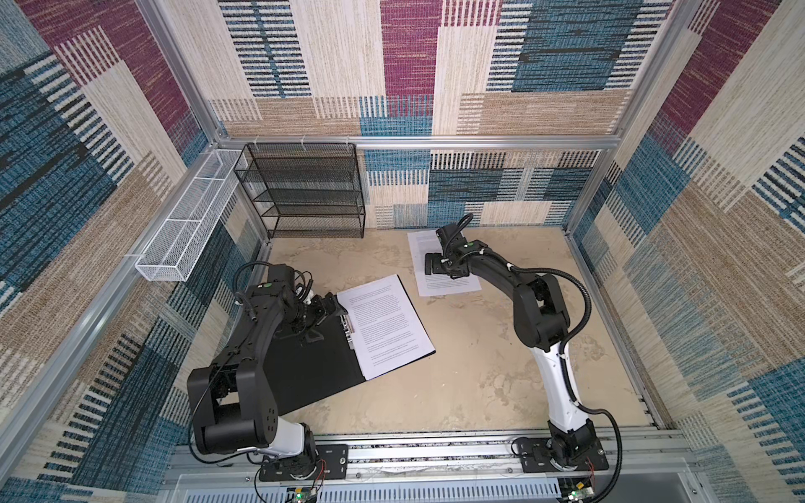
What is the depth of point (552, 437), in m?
0.676
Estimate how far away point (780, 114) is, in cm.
55.3
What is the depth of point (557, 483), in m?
0.723
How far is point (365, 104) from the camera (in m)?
0.892
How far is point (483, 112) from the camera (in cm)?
91.6
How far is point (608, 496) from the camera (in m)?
0.700
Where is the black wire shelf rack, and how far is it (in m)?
(298, 190), 1.123 m
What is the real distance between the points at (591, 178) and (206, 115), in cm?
120.0
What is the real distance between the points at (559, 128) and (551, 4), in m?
0.330
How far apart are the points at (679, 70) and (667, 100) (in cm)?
6.5
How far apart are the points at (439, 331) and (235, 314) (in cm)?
67.6
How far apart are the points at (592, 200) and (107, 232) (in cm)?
134.4
